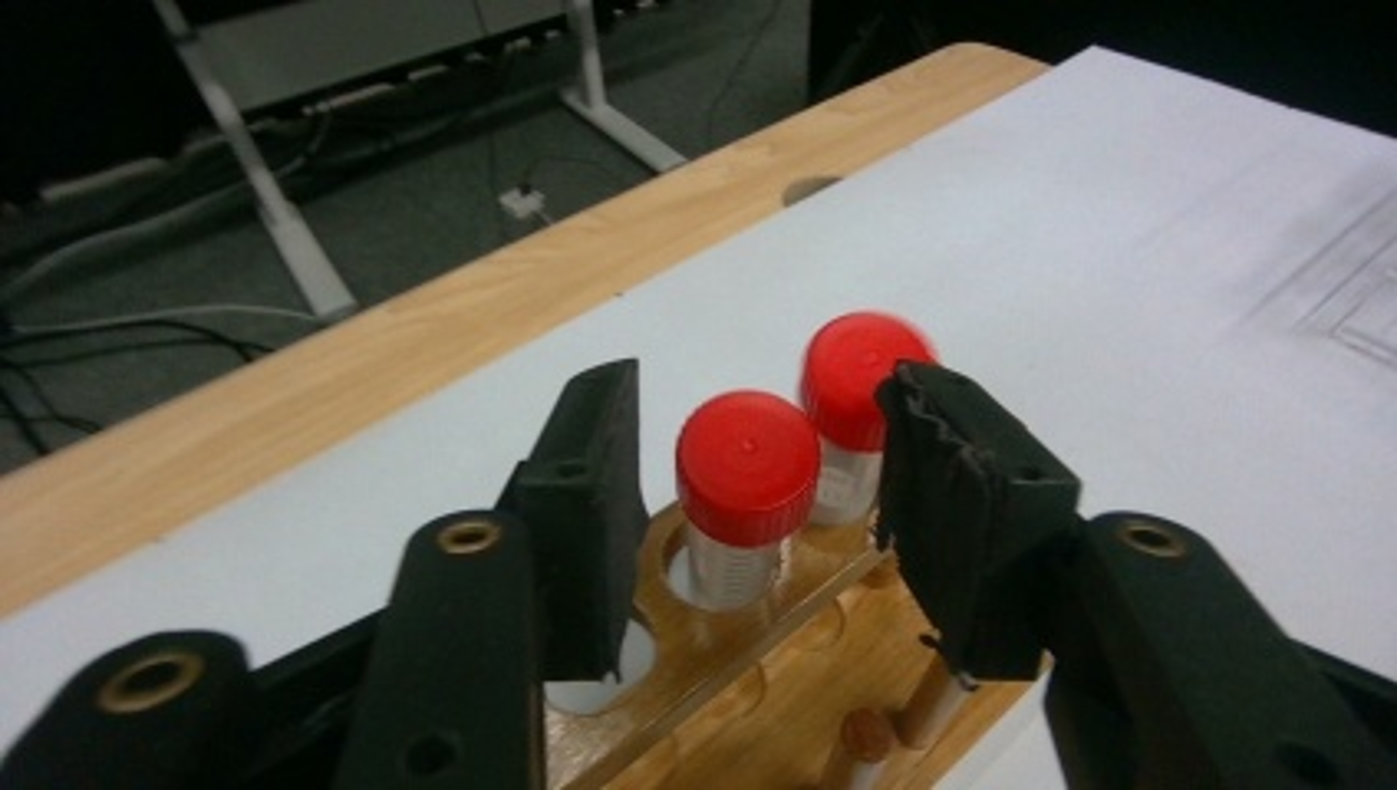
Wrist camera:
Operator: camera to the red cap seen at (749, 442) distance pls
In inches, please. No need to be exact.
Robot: 4 inches
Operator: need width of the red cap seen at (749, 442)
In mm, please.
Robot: 19 millimetres
